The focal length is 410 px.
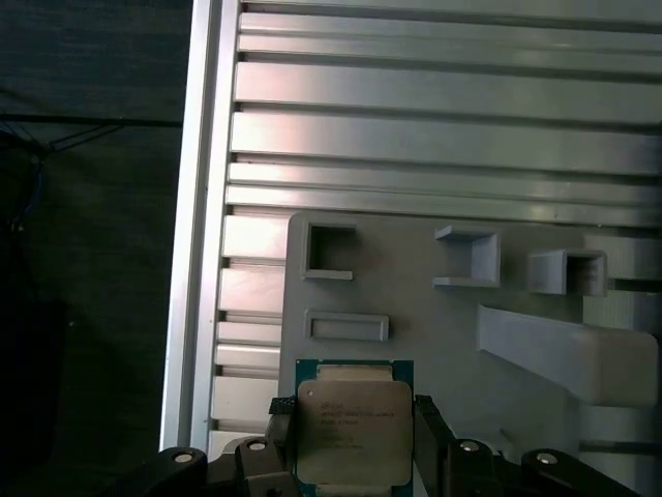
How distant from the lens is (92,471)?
1.114 m

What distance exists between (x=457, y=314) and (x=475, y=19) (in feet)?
0.746

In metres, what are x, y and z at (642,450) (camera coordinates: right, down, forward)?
(0.228, 0.144, 0.296)

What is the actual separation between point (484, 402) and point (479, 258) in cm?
10.4

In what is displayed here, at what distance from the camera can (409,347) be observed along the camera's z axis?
0.295 m

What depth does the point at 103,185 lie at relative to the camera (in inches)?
46.07

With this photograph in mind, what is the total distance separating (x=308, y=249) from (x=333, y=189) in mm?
66

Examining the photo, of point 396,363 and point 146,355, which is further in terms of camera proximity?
point 146,355

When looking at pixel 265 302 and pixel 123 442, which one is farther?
pixel 123 442

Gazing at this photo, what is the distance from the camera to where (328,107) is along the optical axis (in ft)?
1.029

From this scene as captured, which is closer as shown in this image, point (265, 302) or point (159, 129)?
point (265, 302)

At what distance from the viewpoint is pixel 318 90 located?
0.314 meters

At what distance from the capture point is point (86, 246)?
115.6cm

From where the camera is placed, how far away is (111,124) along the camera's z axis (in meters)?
1.042

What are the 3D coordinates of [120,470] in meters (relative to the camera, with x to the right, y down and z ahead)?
(-0.573, 0.598, 1.116)

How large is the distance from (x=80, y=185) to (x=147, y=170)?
0.656 ft

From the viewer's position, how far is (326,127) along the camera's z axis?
31.2 centimetres
